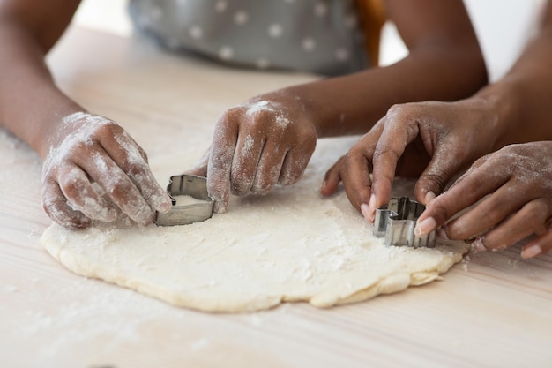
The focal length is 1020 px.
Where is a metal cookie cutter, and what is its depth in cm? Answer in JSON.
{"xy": [401, 223], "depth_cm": 81.4}
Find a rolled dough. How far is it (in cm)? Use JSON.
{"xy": [256, 251], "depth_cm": 80.6}
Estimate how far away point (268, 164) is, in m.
0.86
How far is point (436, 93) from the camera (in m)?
1.04
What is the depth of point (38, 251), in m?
0.81
